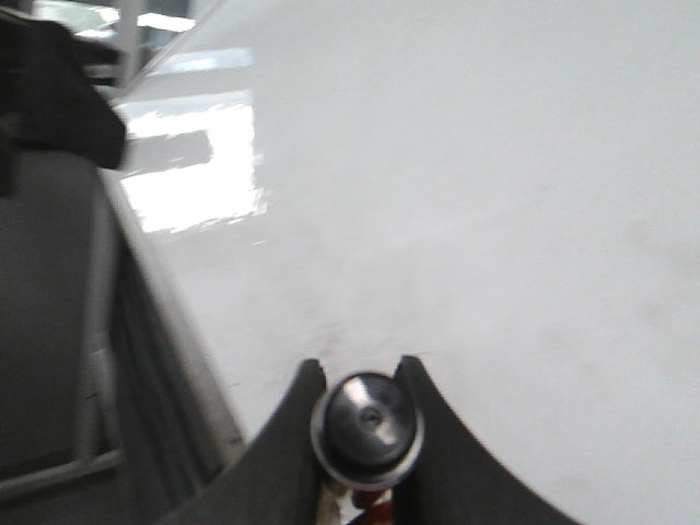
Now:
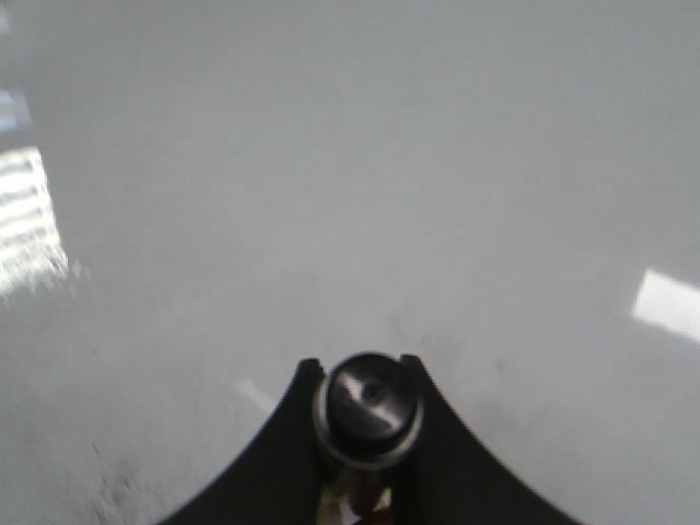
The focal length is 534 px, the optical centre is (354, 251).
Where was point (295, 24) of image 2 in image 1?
out of view
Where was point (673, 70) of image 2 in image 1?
out of view
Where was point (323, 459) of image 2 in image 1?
on the gripper
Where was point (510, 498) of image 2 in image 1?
on the gripper
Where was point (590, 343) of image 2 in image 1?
out of view
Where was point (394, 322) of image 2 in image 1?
[635, 234]
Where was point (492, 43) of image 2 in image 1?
out of view
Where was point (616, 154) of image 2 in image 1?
out of view
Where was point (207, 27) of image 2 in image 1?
out of view
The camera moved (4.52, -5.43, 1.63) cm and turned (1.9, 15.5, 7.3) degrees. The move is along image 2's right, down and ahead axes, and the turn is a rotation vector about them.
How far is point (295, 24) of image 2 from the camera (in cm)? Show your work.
Same point in image 1: out of view, so can't triangulate
Depth by eye ≈ 44.6 cm
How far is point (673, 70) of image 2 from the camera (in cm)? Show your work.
Same point in image 1: out of view, so can't triangulate
Depth by eye ≈ 30.1 cm
